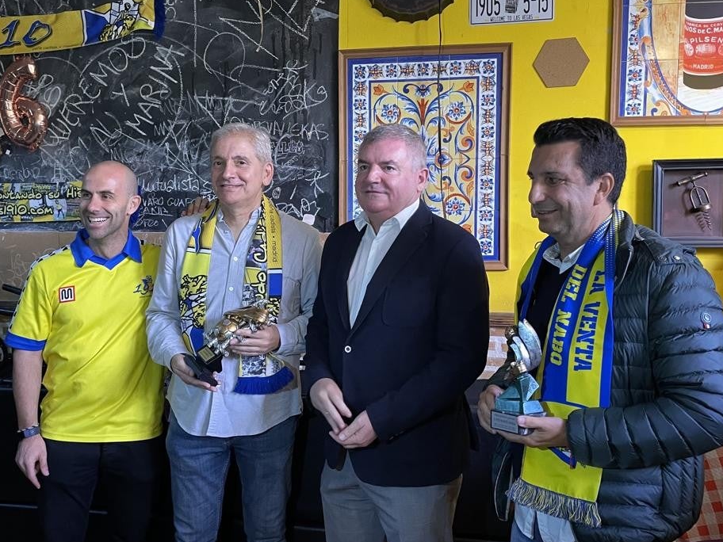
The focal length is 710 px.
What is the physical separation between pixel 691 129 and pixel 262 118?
6.34 ft

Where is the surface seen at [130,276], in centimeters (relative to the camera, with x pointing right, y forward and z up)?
(-75, 228, -2)

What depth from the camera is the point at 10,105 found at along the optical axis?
3.57 metres

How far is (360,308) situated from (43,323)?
1.06 meters

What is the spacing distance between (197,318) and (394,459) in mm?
721

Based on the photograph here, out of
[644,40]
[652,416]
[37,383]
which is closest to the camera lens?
[652,416]

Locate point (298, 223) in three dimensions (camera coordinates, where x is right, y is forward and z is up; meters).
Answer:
(-0.20, 2.24, 0.15)

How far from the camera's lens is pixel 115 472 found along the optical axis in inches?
88.1

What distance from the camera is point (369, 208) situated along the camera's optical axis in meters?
1.89

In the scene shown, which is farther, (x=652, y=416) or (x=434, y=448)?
(x=434, y=448)

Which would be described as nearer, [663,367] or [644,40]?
[663,367]

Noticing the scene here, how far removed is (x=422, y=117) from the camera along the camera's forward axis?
332cm

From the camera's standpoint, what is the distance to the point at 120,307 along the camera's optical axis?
7.35 feet

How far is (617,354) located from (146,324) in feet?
4.65

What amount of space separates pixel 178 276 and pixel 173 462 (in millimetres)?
567

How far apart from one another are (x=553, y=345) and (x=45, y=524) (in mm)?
1705

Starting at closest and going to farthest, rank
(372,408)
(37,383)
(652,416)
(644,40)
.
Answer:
(652,416), (372,408), (37,383), (644,40)

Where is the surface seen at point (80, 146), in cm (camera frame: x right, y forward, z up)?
(-143, 357, 64)

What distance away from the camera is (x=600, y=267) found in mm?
1477

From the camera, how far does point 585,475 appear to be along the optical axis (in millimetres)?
1456

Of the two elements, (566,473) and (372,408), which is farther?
(372,408)

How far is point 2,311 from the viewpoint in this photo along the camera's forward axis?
2955 mm

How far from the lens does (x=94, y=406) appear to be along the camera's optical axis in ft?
7.22
